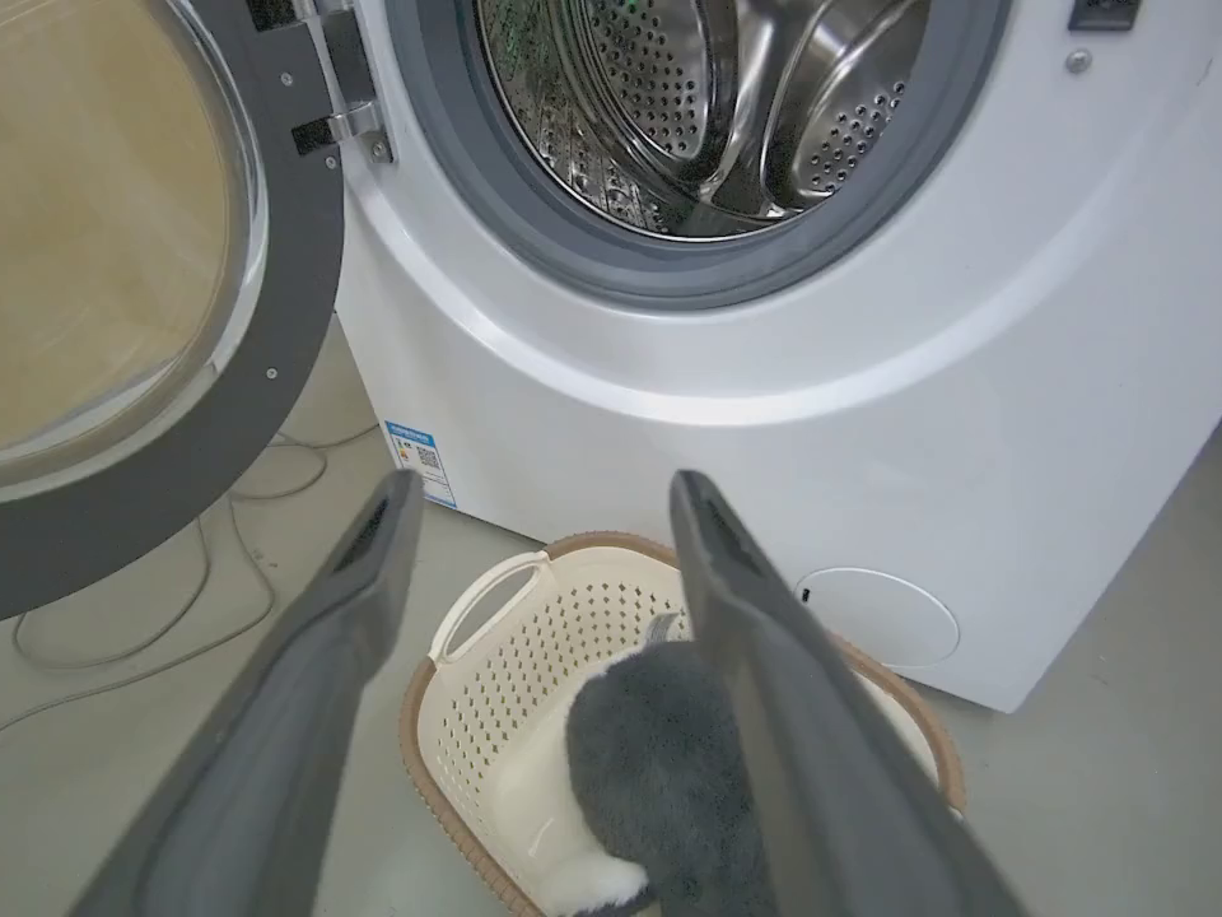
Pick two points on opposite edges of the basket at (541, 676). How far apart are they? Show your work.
True size ≈ 23.4 cm
Endpoints: (464, 855), (604, 533)
Apparent size = √((604 − 464)² + (855 − 533)²) = 351 px
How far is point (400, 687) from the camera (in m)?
0.578
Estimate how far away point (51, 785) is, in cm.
55.1
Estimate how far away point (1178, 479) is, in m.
0.300
